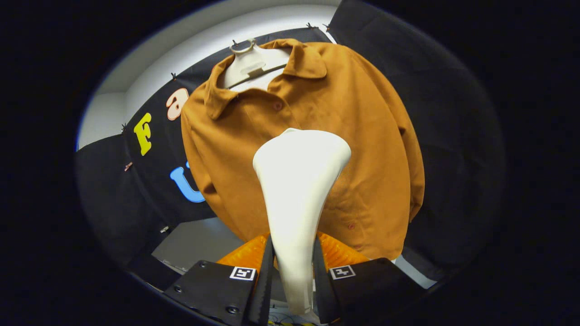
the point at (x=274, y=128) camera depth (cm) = 23.0
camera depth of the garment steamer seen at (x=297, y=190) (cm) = 12.3
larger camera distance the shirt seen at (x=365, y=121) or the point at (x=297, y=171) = shirt seen at (x=365, y=121)
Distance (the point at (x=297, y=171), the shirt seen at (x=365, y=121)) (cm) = 17.2
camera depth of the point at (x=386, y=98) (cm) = 21.2
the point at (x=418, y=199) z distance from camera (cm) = 29.0
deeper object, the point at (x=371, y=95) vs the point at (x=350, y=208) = point at (x=350, y=208)
